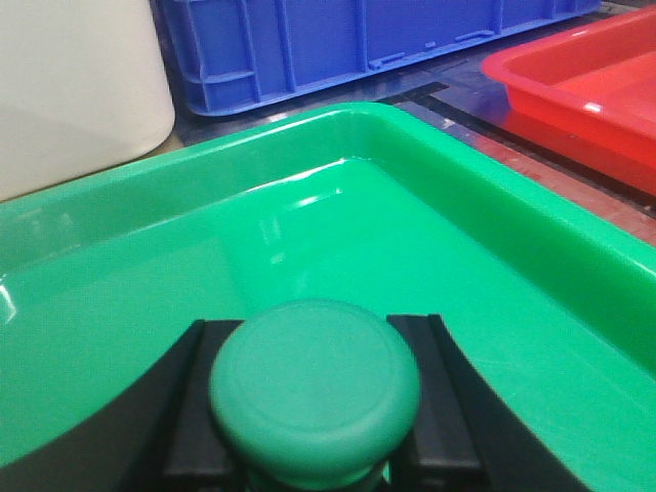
<question>Say whether the spot at pixel 378,309 sits closer to the lens than the green tray at 338,214 does.
Options: Yes | No</question>
<answer>Yes</answer>
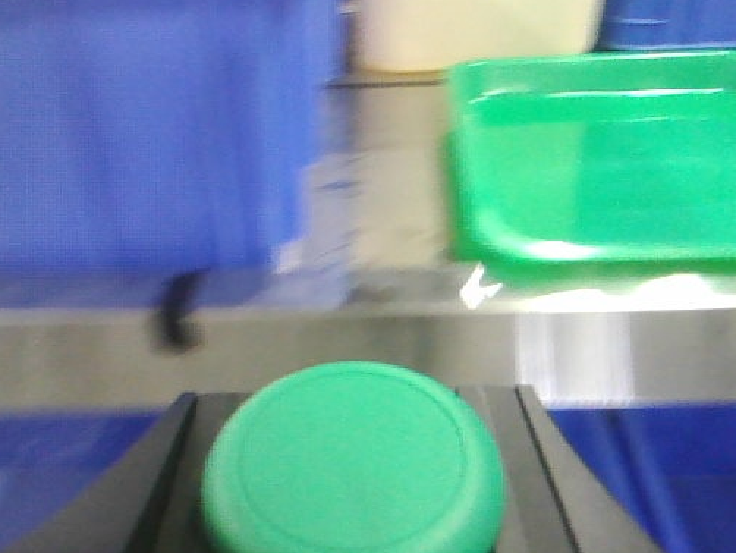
<question>Say whether the green button at 354,483 sits closer to the lens than the spot at pixel 0,393 does.
Options: Yes | No</question>
<answer>Yes</answer>
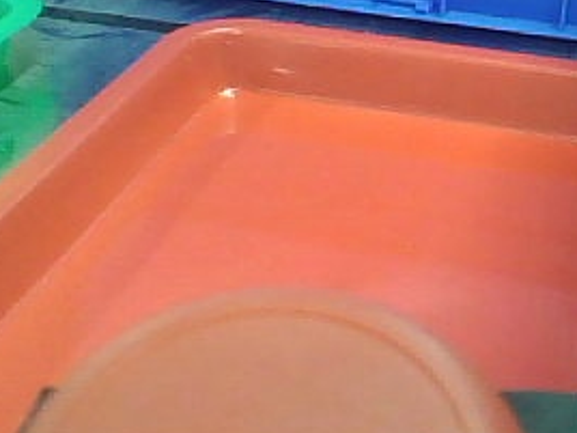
<question>Say whether the spot at pixel 412,337 sits closer to the lens than the red tray at 373,197 does.
Options: Yes | No</question>
<answer>Yes</answer>
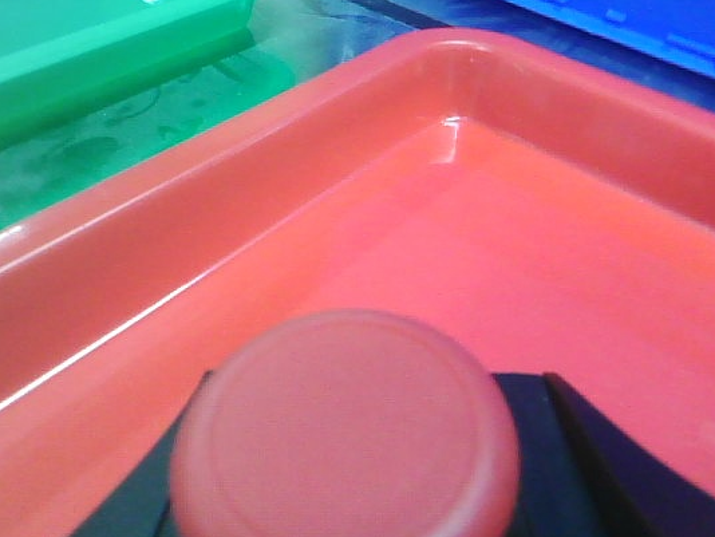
<question>Say whether the red cap at 346,447 sits closer to the lens than the red tray at 559,252 does.
Options: Yes | No</question>
<answer>Yes</answer>
